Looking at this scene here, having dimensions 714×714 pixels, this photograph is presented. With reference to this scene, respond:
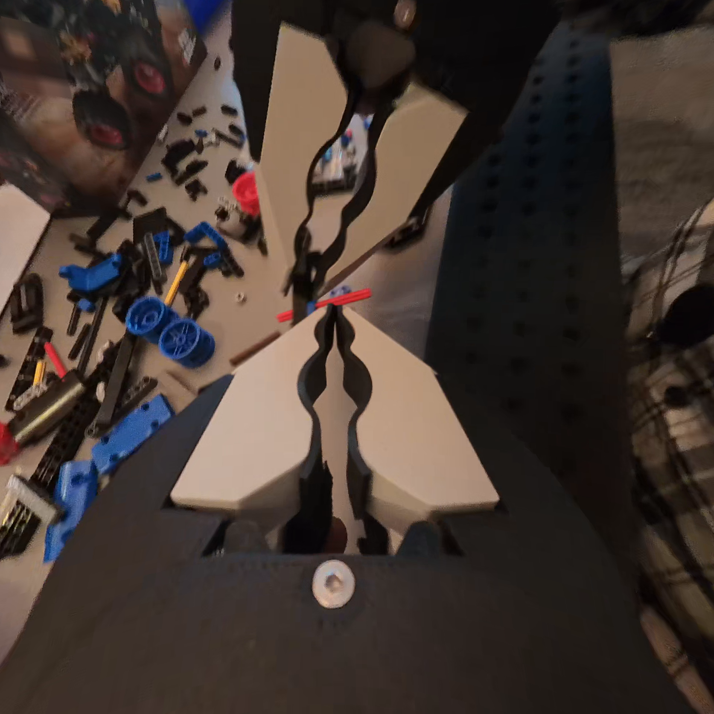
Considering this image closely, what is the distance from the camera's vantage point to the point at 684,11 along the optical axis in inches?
6.98

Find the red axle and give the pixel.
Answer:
(348, 297)

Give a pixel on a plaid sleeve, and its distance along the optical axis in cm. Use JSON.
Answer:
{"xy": [689, 401], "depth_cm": 16.6}

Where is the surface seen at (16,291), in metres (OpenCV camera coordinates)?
(-0.302, -0.059, 0.283)

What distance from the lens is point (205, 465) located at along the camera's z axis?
6.9 cm

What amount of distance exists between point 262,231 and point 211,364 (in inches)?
4.57

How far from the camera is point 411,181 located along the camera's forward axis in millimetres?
129

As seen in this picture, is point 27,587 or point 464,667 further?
point 27,587

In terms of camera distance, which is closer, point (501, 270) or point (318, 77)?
point (318, 77)

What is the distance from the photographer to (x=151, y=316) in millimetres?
243

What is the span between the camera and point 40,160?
255 mm

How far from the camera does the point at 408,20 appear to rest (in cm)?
9.5

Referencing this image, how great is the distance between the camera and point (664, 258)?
0.697 ft

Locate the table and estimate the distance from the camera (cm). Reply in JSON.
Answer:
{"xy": [255, 290], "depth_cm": 25.5}

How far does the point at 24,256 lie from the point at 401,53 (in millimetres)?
385

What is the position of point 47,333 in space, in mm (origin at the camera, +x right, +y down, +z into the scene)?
(-254, -20, 264)

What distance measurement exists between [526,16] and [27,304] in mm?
377

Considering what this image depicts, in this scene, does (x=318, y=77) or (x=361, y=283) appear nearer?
(x=318, y=77)

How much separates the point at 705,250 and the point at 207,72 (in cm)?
49.2

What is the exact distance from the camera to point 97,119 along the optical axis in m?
0.28
